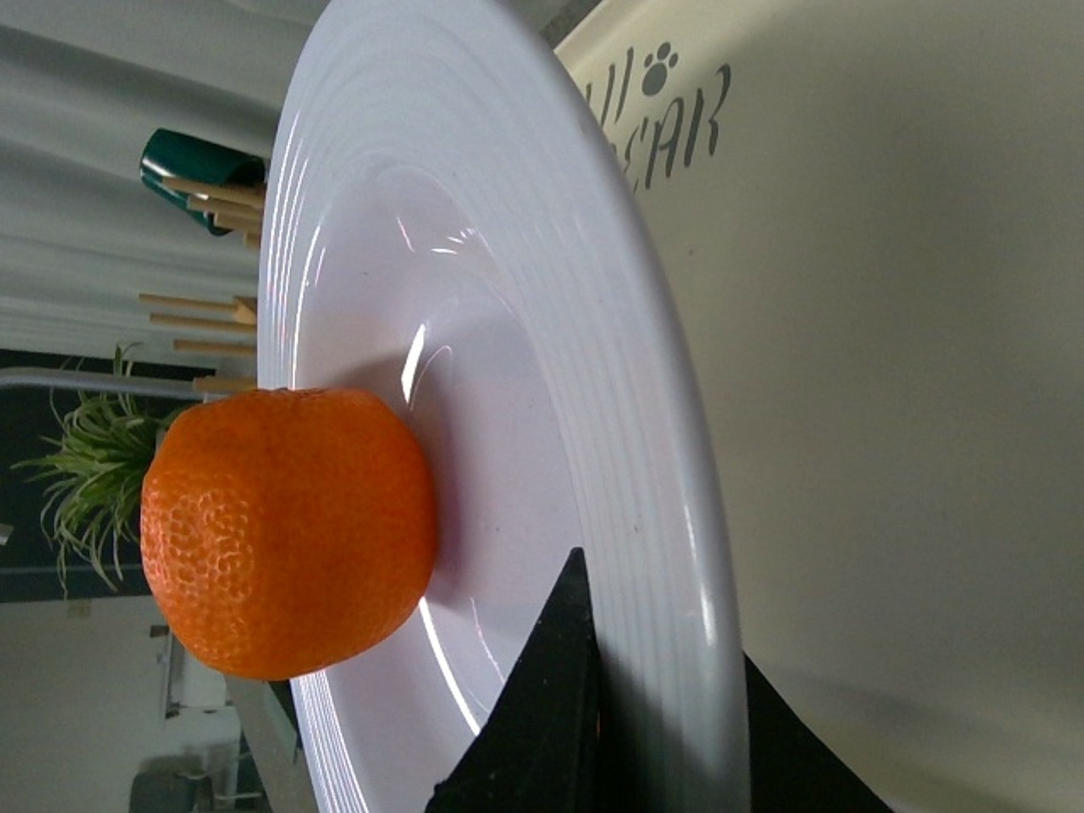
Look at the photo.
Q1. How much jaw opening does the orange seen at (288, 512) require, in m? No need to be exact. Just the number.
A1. 0.06

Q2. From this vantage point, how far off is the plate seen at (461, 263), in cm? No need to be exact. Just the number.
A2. 14

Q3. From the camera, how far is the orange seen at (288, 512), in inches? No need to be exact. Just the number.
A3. 5

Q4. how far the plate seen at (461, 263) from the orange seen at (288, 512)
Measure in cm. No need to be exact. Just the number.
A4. 6

